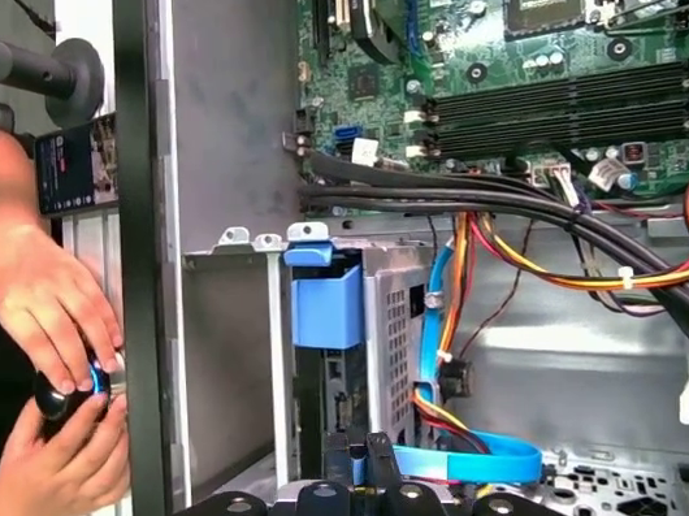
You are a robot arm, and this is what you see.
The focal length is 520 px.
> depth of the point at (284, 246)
Around 20.1 cm.
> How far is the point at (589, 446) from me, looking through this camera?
Around 30.4 cm.
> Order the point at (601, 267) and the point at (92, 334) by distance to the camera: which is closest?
The point at (601, 267).
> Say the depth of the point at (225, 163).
Around 28.4 cm.
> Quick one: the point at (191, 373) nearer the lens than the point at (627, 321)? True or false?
True.
